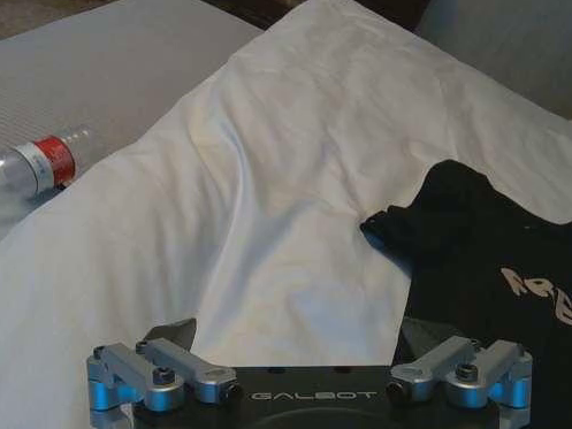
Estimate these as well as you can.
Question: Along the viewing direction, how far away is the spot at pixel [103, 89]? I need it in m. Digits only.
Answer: 0.883

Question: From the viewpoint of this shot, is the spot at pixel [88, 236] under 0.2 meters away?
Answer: No.

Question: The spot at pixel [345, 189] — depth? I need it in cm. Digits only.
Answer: 55.8

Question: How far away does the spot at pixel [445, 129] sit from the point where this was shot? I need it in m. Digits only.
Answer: 0.868

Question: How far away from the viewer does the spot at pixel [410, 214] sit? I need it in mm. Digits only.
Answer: 522

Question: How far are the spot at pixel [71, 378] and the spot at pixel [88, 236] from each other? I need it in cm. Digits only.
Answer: 11.1

